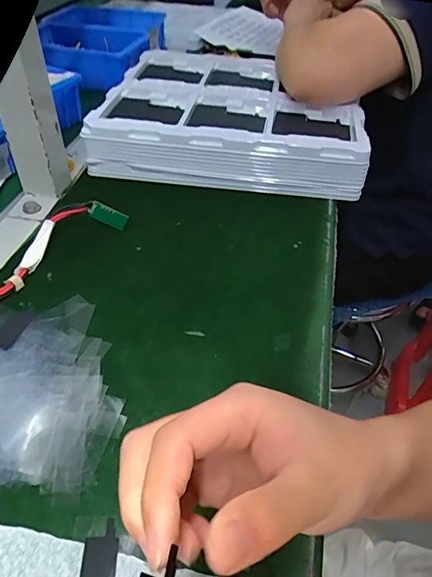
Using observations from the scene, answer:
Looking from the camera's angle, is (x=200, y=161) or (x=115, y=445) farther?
(x=200, y=161)

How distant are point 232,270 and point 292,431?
241 mm

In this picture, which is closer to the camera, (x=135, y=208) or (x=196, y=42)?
(x=135, y=208)

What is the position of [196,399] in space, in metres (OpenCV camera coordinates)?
(-0.013, 0.078, 0.312)

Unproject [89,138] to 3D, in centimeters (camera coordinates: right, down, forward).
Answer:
(-13.7, -16.3, 48.3)

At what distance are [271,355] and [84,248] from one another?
0.204 metres

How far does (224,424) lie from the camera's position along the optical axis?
0.550ft

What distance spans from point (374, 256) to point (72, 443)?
0.598 meters

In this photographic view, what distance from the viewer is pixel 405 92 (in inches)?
20.65

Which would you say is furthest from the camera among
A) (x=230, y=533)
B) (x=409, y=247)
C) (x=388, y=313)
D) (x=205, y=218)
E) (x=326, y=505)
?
(x=388, y=313)

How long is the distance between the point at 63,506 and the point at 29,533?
0.021 metres

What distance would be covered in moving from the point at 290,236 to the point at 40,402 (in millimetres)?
268

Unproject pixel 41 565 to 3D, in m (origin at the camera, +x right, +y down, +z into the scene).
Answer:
(-0.094, 0.149, 0.240)

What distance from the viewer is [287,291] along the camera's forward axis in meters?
0.390

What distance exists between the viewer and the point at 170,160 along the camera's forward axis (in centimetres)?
48.5

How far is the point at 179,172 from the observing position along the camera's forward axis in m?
0.489

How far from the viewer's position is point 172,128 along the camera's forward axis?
47.5 centimetres

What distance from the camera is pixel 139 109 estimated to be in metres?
0.541

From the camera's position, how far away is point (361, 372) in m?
1.144

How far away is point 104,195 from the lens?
481 millimetres

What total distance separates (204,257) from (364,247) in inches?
16.10

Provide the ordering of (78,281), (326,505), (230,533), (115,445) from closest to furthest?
(230,533)
(326,505)
(115,445)
(78,281)

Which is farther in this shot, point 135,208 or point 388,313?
point 388,313
